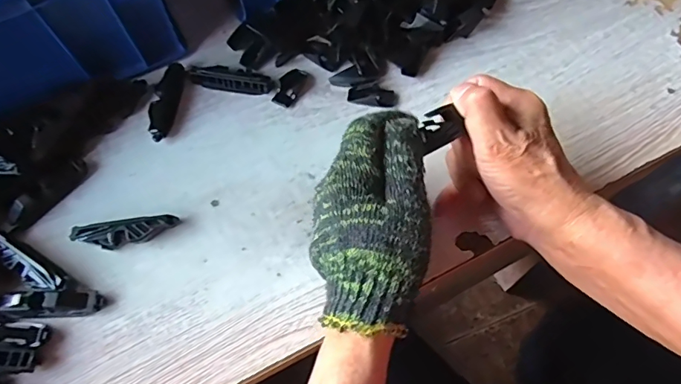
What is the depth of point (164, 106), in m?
0.415
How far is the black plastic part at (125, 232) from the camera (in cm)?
36.9
